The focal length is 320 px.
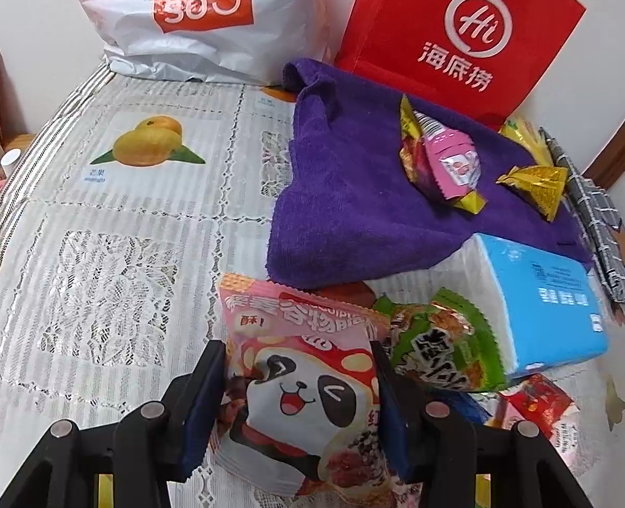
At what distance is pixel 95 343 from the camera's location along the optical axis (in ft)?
0.426

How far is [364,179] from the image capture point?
245 millimetres

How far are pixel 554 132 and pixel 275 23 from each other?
1.931ft

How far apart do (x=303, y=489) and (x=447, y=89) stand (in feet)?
1.295

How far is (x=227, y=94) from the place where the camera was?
0.904ft

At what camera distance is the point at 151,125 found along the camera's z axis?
0.226 m

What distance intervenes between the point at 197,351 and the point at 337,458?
0.097m

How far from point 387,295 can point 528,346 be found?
9.4 centimetres

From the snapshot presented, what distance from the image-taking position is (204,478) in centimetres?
11.2

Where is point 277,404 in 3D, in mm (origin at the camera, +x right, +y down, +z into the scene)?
(-9, 39, 76)

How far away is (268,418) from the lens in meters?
0.074

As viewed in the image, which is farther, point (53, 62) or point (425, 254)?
point (53, 62)

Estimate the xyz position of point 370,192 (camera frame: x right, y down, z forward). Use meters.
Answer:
(0.043, -0.045, 0.232)

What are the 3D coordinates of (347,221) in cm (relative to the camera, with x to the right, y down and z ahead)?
(1.9, -1.7, 17.2)

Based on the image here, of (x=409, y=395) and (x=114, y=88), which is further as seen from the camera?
(x=114, y=88)

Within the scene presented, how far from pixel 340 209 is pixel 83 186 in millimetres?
173

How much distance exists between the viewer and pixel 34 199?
0.520 ft

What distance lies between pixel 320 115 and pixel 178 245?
141mm

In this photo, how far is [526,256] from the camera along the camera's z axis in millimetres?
175

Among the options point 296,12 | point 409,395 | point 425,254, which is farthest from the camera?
point 296,12

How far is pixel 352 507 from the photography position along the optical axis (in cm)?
12.1

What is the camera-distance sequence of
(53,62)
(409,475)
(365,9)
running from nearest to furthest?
(409,475) → (365,9) → (53,62)

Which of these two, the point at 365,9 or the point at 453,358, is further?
the point at 365,9
